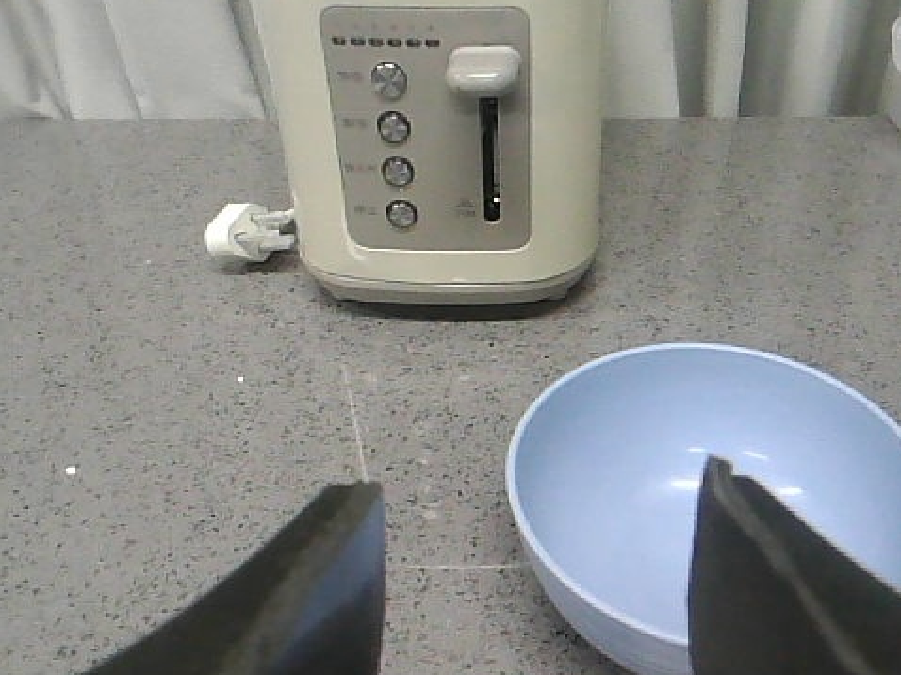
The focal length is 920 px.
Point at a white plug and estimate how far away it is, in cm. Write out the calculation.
Position in the image: (244, 232)
Edge pixels: (249, 204), (249, 261)
Span in the image = 261 - 204 = 57 px
True span ≈ 2.9 cm
Distance = focal length × true span / span in the image = 920 × 2.9 / 57 = 46.8 cm
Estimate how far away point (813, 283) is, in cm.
48.5
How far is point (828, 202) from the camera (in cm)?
55.9
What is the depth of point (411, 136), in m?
0.39
